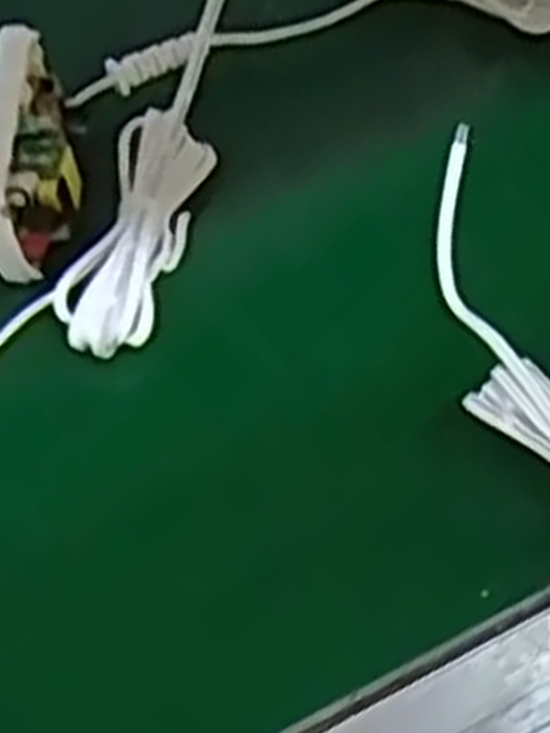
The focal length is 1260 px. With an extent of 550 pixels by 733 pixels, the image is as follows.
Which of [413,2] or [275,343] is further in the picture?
[413,2]

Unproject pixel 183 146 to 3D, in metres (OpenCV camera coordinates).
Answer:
(-0.025, -0.061, 0.369)

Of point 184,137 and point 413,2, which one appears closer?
point 184,137

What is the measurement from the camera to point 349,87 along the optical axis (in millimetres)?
397

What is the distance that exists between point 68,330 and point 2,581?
2.70 inches

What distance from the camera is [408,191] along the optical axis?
36.4 cm

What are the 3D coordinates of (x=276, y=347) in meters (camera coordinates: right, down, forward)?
(0.001, -0.005, 0.345)

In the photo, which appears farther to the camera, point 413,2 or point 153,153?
point 413,2

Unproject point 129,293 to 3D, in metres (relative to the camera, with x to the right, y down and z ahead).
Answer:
(-0.038, -0.018, 0.338)

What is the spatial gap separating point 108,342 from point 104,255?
0.076 ft

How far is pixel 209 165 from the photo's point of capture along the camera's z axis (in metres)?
0.38

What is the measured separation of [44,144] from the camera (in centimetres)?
34.5

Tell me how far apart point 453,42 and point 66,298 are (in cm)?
15.5

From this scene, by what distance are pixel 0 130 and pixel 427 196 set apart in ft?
0.38

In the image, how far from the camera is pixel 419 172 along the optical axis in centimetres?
36.7

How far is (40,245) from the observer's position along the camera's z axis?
0.36 metres

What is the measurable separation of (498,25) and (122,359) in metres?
0.17

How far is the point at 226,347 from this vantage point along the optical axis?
0.35 meters

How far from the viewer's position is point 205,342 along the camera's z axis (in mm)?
345

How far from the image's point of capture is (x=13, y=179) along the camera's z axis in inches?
13.43
